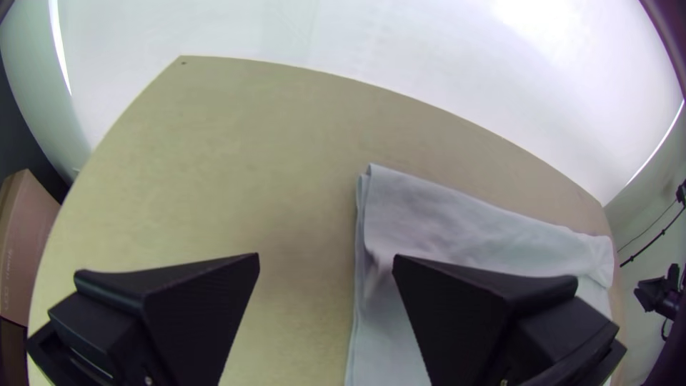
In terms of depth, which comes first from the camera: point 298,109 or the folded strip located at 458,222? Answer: The folded strip located at 458,222
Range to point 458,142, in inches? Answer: 11.8 in
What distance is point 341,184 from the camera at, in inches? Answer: 8.4 in
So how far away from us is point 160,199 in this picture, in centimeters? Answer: 16.6 cm
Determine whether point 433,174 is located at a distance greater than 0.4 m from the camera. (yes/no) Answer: No
